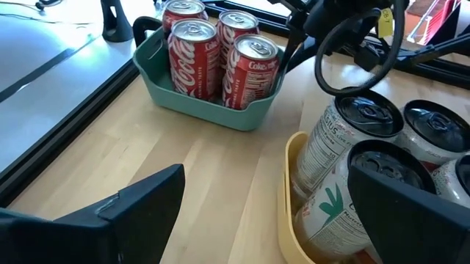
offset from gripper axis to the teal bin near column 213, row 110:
44 millimeters to the left, 26 millimeters down
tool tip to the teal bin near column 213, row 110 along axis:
227 millimeters
